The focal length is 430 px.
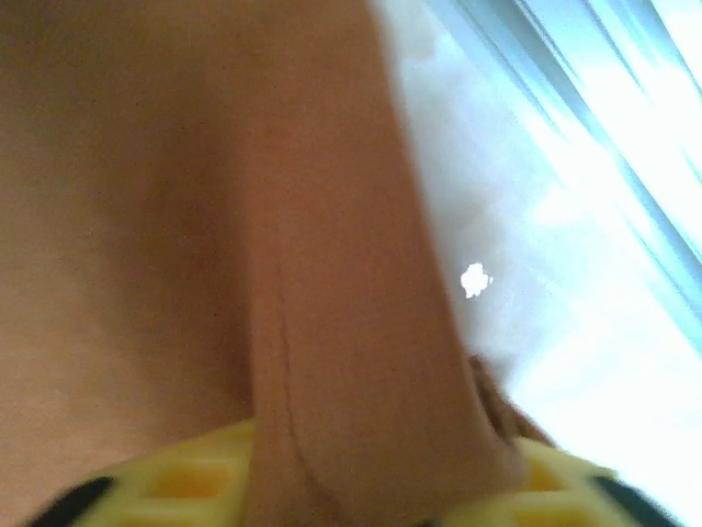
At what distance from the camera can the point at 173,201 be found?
0.278 feet

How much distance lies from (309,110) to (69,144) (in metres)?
0.04

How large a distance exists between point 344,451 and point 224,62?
0.07 m

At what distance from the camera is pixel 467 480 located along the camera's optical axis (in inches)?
2.49

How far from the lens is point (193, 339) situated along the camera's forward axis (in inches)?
3.75

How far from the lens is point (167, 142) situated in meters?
0.08

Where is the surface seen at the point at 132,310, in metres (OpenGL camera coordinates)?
(-0.046, -0.009, -0.091)

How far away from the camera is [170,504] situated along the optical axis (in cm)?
6.0

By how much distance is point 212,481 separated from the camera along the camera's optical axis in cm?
6.7

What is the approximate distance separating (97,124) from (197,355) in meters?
0.05

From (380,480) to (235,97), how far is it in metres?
0.07

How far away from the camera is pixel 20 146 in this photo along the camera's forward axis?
0.07 metres

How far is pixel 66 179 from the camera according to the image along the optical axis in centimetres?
8.0

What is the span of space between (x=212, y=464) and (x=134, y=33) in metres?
0.07

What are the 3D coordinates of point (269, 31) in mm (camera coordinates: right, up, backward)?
(-14, 41, -74)

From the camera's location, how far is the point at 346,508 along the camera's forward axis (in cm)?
6.2

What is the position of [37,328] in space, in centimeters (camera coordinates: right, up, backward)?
(-6.6, -1.3, -9.0)
